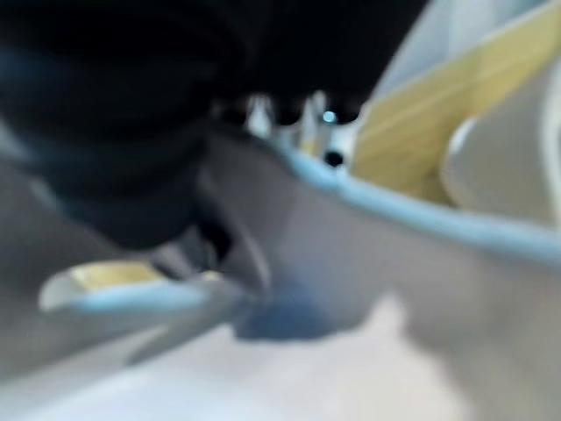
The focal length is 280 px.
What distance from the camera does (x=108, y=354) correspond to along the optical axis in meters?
0.097

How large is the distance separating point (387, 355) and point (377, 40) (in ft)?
0.277

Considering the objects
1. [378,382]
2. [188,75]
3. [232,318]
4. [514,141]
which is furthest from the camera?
[514,141]

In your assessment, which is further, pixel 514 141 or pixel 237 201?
pixel 514 141

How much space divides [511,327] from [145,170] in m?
0.093

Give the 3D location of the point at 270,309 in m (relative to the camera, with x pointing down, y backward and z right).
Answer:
(0.031, -0.099, 0.001)

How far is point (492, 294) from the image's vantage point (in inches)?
2.59

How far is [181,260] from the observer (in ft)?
0.313

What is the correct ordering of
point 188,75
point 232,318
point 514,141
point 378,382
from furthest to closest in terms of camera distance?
1. point 514,141
2. point 232,318
3. point 378,382
4. point 188,75

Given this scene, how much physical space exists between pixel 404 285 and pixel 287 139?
0.074m

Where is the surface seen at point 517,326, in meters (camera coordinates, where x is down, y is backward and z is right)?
(0.024, -0.065, 0.058)

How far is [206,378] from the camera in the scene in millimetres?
87

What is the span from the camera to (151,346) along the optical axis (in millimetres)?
98

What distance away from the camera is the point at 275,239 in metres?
0.097

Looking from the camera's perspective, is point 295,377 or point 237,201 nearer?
point 295,377

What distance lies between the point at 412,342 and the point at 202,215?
7.5 centimetres

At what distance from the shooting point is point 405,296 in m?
0.076

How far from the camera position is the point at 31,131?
0.165ft

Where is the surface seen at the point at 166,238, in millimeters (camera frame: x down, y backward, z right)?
(5, -85, -31)

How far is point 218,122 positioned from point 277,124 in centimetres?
2.6

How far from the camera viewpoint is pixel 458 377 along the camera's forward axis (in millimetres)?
73

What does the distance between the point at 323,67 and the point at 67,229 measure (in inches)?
3.35
